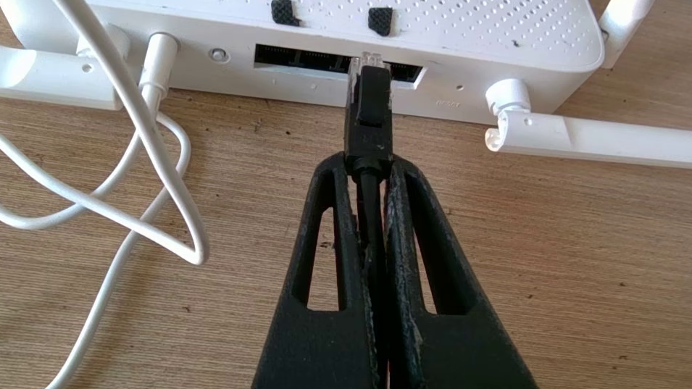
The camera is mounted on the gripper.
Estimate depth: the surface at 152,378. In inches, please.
4.6 inches.
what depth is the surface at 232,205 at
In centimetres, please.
14.2 centimetres.
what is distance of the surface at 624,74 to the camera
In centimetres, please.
21.4 centimetres.
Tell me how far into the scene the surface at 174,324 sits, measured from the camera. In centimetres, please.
12.3 centimetres.
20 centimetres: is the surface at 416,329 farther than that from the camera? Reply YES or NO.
NO.
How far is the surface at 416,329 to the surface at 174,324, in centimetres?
7.5 centimetres.
